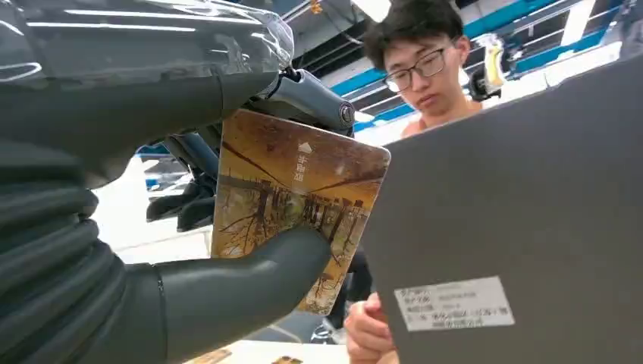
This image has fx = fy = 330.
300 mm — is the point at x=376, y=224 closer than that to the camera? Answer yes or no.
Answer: Yes.
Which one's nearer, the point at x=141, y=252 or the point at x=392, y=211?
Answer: The point at x=392, y=211 is in front.
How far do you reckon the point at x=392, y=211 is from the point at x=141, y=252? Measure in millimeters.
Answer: They're about 530 mm apart.
